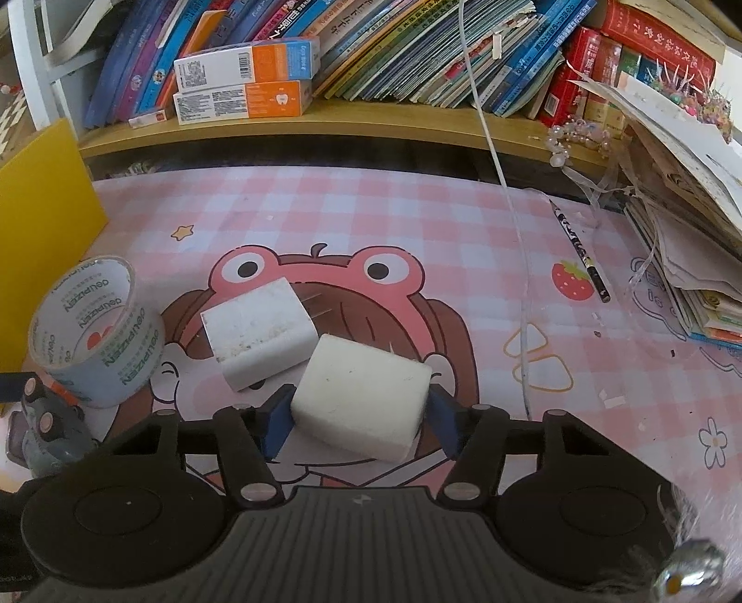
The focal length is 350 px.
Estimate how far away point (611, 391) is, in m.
0.166
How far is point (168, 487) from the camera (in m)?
0.051
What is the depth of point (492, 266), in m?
0.228
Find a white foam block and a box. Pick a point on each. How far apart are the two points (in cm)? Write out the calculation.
White foam block: pixel (359, 398), depth ≈ 13.8 cm
Box: pixel (295, 57), depth ≈ 25.3 cm
Gap across the image ≈ 27.5 cm
Depth gap = 25.3 − 13.8 = 11.5 cm
Straight-line distance = √(gap across the image² + depth gap²) = √(27.5² + 11.5²) = 29.8 cm
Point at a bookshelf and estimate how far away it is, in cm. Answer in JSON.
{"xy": [519, 137], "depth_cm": 29.7}
